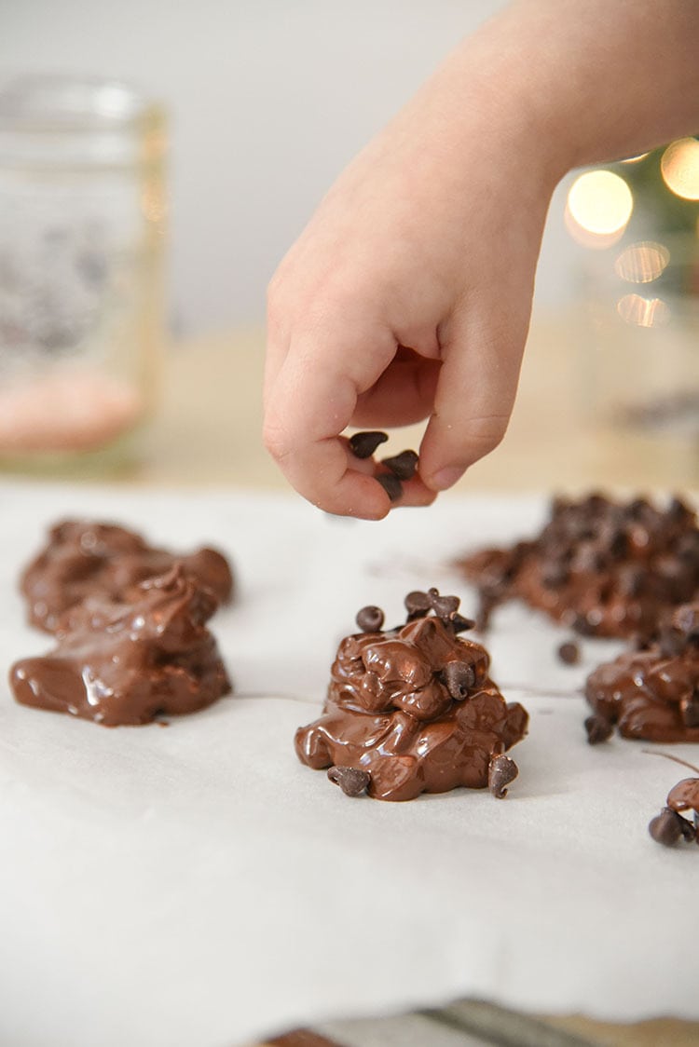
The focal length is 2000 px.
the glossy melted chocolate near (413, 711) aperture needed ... 4.7 cm
